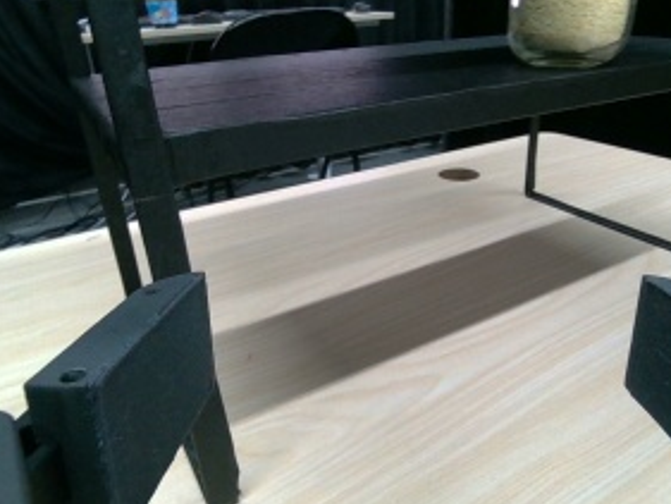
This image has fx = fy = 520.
Operator: How far into the scene is point column 48, row 170, counting from the camera (feet)? Leave out the unit.
Robot: 8.6
Operator: Is point column 1, row 142 in excess of 20 feet from the lens?
Robot: No
Operator: Of the two, point column 68, row 423 and point column 46, row 137, which is closest to the camera?
Robot: point column 68, row 423
Operator: I'm trying to figure out if point column 134, row 48 or point column 8, row 103 is closer to the camera. Which?
Robot: point column 134, row 48
Operator: Based on this photo, what's the distance between point column 168, row 27 and point column 46, row 137 (feet)? Leave out the unit.
Robot: 3.4
Operator: Compute the depth of point column 168, row 27 in camera coordinates. Use feet. Leave out the unit.
Robot: 6.2
